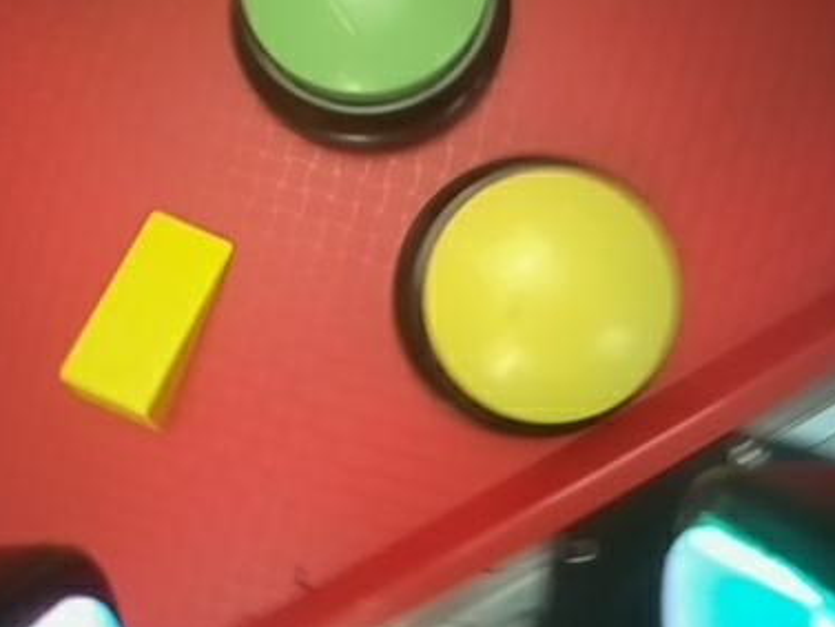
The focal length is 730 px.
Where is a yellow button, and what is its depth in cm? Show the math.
Pixel: (550, 291)
Edges: (397, 296), (681, 296)
Apparent size = 681 - 397 = 284 px
Physical size ~ 7.8 cm
Distance = focal length * physical size / apparent size = 730 * 7.8 / 284 = 20.0 cm
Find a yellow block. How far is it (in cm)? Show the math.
Pixel: (151, 320)
Edges: (104, 404), (193, 226)
Apparent size = sqrt((193 - 104)**2 + (404 - 226)**2) = 199 px
Physical size ~ 6.0 cm
Distance = focal length * physical size / apparent size = 730 * 6.0 / 199 = 22.0 cm
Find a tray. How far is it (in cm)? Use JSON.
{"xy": [794, 76], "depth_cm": 23.2}
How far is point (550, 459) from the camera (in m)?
0.23
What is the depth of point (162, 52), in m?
0.24
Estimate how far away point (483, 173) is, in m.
0.21
